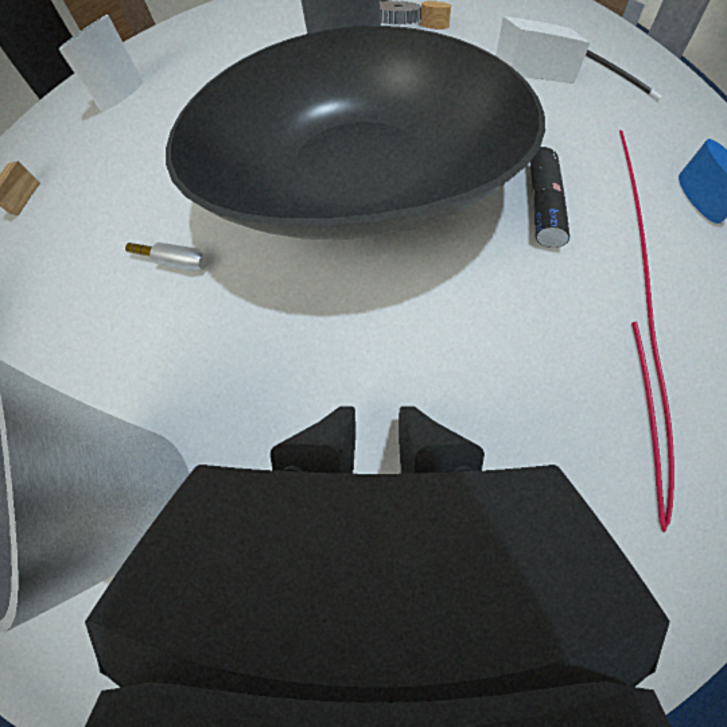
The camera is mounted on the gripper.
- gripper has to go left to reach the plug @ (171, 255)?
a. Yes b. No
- a. Yes
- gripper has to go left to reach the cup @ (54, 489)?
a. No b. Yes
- b. Yes
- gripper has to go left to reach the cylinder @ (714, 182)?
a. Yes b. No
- b. No
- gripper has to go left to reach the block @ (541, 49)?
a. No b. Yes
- a. No
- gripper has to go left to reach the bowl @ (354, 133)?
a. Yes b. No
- a. Yes
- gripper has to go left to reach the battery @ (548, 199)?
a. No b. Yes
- a. No
